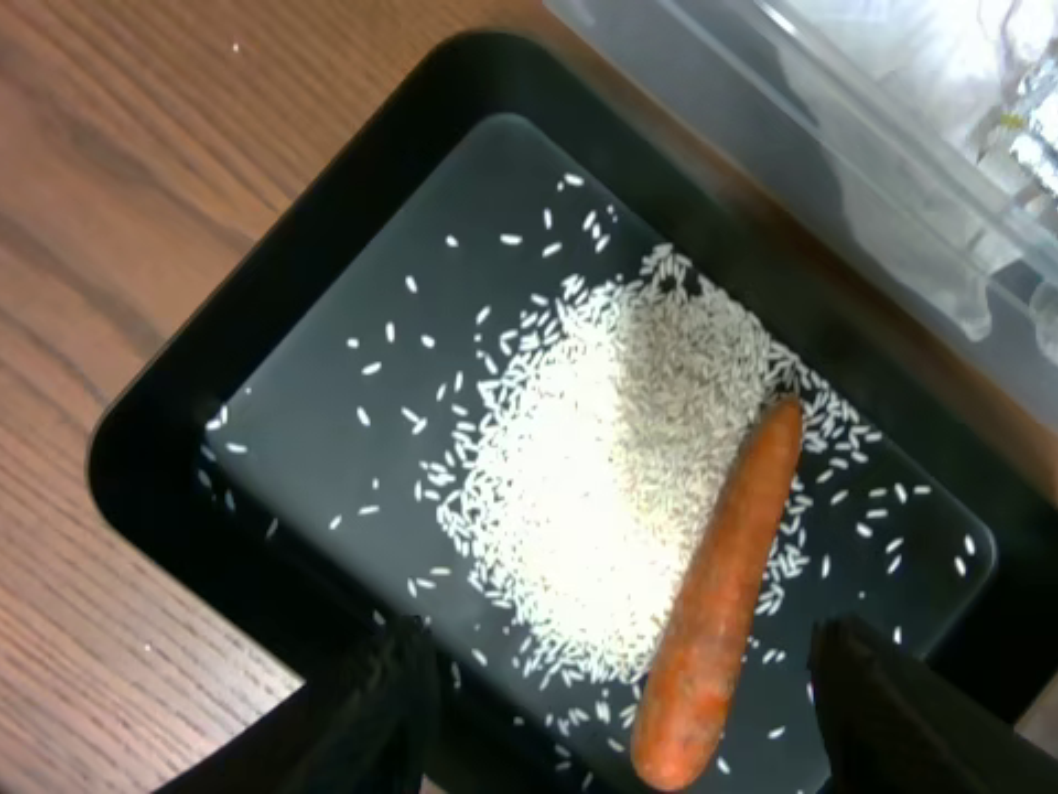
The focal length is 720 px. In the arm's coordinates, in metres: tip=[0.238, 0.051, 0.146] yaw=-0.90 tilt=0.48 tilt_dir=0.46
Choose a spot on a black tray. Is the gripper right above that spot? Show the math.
Black tray: pixel (492, 106)
Where the gripper would land: (567, 503)
Gap right in the picture ≈ -0.028 m
Gap up in the picture ≈ 0.136 m
Picture right, in the arm's axes = (cos(yaw), sin(yaw)) = (cos(-0.90), sin(-0.90)) = (0.622, -0.783)
Picture up, in the arm's axes = (-sin(yaw), cos(yaw)) = (0.783, 0.622)
Move = gap right × picture right + gap up × picture up = -0.028 × (0.622, -0.783) + 0.136 × (0.783, 0.622) = (0.089, 0.107) m
New position = tip + move = (0.238, 0.051) + (0.089, 0.107) = (0.327, 0.158) m
Length of the move = √(0.089² + 0.107²) = 0.139 m
Lined up (within 0.02 m)? 0.139 ≥ 0.02, so no
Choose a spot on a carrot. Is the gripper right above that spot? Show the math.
Carrot: pixel (684, 709)
Where the gripper would land: (567, 503)
Gap right in the picture ≈ 0.036 m
Gap up in the picture ≈ -0.062 m
Picture right, in the arm's axes = (cos(yaw), sin(yaw)) = (cos(-0.90), sin(-0.90)) = (0.622, -0.783)
Picture up, in the arm's axes = (-sin(yaw), cos(yaw)) = (0.783, 0.622)
Move = gap right × picture right + gap up × picture up = 0.036 × (0.622, -0.783) + (-0.062) × (0.783, 0.622) = (-0.026, -0.067) m
New position = tip + move = (0.238, 0.051) + (-0.026, -0.067) = (0.212, -0.016) m
Length of the move = √((-0.026)² + (-0.067)²) = 0.072 m
Lined up (within 0.02 m)? 0.072 ≥ 0.02, so no
